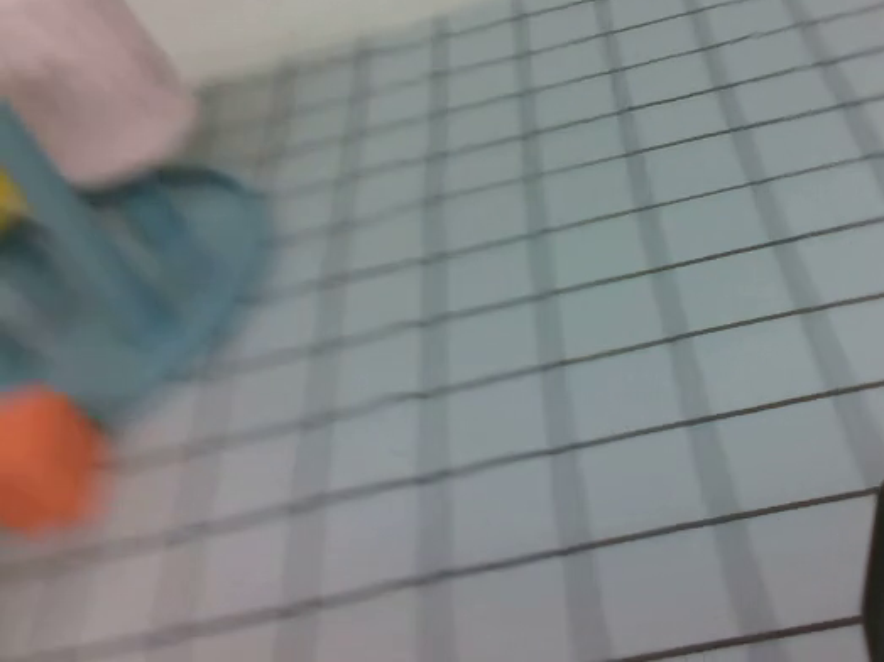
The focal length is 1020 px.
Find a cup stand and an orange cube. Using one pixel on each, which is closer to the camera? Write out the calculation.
Cup stand: at (125, 272), depth ~ 42.0 cm
Orange cube: at (44, 456), depth ~ 36.5 cm
Comparison: 36.5 < 42.0
Answer: orange cube
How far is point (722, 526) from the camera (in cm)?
30.5
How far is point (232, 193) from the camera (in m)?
0.500
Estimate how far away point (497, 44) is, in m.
0.546
